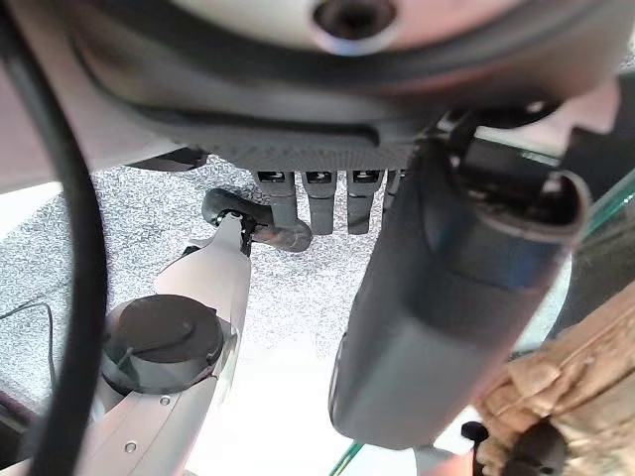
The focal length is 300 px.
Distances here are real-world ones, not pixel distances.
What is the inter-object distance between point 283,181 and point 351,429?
3.90 inches

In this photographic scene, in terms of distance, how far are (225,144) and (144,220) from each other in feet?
2.05

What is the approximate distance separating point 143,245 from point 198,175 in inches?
7.87

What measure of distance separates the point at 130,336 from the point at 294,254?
1.384 feet

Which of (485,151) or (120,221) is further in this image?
(120,221)

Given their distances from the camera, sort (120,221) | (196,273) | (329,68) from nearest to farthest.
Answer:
(329,68) → (196,273) → (120,221)

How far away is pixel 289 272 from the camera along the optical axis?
0.66m

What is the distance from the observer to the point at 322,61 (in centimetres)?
4.5

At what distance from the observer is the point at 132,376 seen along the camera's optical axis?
21.4 centimetres

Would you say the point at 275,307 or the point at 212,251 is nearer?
the point at 212,251

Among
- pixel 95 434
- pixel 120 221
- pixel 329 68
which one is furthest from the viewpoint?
pixel 120 221

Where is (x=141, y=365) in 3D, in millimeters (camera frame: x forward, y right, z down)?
(215, -137, 83)

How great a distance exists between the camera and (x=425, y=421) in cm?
6.3

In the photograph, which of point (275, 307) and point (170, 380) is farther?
point (275, 307)

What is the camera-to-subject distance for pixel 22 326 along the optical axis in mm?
717

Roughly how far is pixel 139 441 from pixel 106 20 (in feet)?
0.75

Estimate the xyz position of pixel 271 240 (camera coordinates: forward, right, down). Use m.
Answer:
(0.571, -0.117, -0.017)

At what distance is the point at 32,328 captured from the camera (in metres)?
0.72

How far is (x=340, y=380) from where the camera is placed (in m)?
0.07

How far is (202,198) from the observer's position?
57.1 cm

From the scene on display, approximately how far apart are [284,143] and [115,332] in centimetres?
23.7

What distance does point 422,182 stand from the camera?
4.7 cm

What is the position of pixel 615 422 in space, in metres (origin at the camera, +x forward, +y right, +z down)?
(0.185, 0.176, 0.109)
